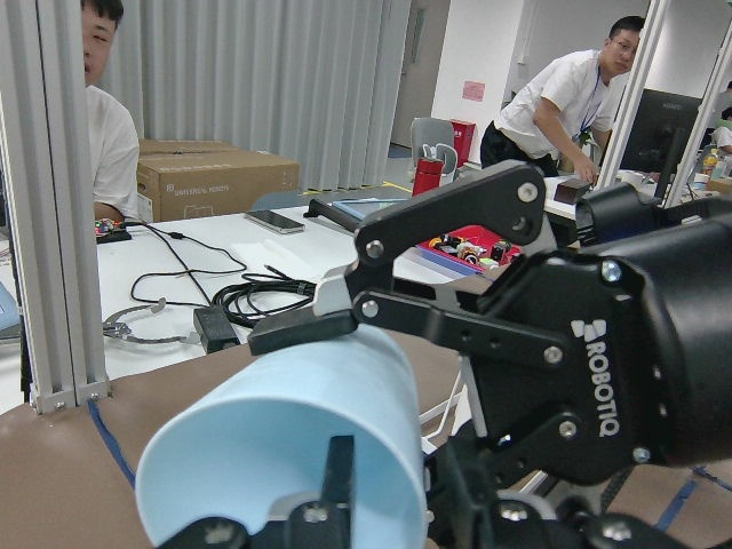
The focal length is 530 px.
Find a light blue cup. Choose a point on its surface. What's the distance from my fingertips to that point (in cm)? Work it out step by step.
Where the fingertips would meet: pixel (410, 466), depth ≈ 16.0 cm
Light blue cup: pixel (247, 448), depth ≈ 16.5 cm
Ahead = object depth - fingertip depth = 16.5 - 16.0 = 0.5 cm
Right of the fingertips ≈ -5.0 cm
Down from the fingertips ≈ -0.4 cm
Distance = sqrt(ahead^2 + right^2 + down^2) = sqrt(0.5^2 + (-5.0)^2 + (-0.4)^2) = 5.0 cm
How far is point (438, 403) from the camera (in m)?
0.636
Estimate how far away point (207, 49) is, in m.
3.505
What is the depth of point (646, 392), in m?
0.161
